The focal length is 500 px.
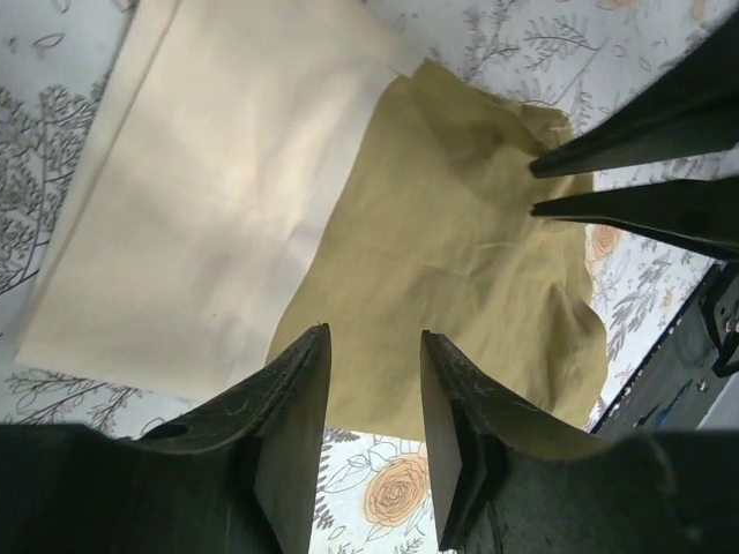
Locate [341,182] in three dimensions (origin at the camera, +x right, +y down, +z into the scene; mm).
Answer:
(-11, -36, 193)

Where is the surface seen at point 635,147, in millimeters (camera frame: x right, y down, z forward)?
(91, -44, 167)

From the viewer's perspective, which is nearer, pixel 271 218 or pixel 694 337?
pixel 271 218

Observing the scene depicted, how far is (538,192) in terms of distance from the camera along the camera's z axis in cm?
23.8

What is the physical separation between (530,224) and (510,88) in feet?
0.211

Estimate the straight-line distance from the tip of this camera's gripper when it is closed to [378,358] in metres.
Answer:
0.071

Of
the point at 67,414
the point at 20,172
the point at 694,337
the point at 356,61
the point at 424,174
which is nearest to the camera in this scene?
the point at 20,172

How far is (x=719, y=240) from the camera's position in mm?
127

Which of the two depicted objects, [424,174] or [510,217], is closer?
[424,174]

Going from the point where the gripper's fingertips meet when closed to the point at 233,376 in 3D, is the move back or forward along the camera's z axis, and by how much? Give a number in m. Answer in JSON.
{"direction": "forward", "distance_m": 0.040}

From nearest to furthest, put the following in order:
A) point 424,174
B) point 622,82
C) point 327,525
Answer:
point 424,174
point 327,525
point 622,82

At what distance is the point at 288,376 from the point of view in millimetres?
102

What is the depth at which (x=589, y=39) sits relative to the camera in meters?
0.244

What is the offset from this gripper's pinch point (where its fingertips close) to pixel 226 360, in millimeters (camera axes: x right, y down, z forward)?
(-55, 11, 37)

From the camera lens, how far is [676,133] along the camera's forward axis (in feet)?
0.505

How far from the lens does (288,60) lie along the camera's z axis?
173 mm

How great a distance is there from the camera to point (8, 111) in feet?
0.454

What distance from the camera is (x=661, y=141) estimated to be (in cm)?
16.1

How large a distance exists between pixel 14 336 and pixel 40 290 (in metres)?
0.016

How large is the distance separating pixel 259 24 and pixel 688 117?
0.137 metres

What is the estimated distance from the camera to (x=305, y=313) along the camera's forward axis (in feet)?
0.644

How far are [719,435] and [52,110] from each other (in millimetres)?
169

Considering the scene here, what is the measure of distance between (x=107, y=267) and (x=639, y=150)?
0.601 ft

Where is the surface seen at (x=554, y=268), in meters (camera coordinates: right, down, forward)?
(0.100, -0.005, 0.266)

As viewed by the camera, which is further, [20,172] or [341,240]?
[341,240]

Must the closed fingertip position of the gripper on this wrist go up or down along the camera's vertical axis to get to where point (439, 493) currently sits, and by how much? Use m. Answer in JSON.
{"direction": "down", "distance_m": 0.025}

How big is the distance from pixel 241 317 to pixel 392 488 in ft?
0.411
